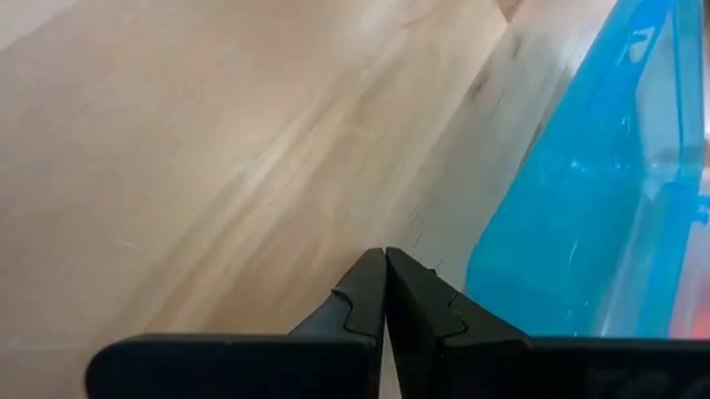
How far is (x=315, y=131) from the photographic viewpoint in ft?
0.31

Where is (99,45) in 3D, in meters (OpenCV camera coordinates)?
(-0.048, -0.029, 0.066)

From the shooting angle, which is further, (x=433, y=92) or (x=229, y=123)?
(x=433, y=92)

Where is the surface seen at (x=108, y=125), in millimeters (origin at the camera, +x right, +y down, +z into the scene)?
(-46, -14, 66)

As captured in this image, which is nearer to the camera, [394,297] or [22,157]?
[22,157]

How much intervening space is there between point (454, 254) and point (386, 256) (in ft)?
0.13

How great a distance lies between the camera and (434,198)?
4.73 inches

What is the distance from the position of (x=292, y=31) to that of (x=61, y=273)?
0.231ft

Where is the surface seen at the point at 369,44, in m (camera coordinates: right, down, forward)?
(0.004, -0.045, 0.103)

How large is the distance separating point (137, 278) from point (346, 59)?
0.240 feet

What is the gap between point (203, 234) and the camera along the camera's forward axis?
77 mm

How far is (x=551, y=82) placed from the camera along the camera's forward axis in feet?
0.53

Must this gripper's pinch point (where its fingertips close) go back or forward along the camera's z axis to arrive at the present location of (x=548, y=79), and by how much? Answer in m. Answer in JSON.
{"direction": "forward", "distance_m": 0.051}

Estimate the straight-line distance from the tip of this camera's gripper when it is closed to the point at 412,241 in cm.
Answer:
1.1

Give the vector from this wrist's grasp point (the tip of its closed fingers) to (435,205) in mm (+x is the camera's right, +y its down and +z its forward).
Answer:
(16, -18, 11)

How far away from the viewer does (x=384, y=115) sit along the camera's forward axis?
0.353 feet

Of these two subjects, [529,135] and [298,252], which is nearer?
[298,252]

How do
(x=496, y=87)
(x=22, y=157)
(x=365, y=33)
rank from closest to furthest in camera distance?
(x=22, y=157) → (x=365, y=33) → (x=496, y=87)

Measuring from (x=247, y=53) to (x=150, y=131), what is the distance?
28mm

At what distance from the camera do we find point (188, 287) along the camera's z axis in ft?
0.24

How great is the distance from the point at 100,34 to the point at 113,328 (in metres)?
0.06

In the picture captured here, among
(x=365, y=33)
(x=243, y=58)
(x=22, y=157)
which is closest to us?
(x=22, y=157)

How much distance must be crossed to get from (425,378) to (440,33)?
10.5 centimetres

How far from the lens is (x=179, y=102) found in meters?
0.07

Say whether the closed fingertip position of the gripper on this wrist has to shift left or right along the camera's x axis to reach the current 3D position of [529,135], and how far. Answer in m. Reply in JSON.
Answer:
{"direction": "right", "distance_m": 0.064}

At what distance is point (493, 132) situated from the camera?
0.455ft

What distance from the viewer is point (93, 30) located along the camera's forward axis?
66 millimetres
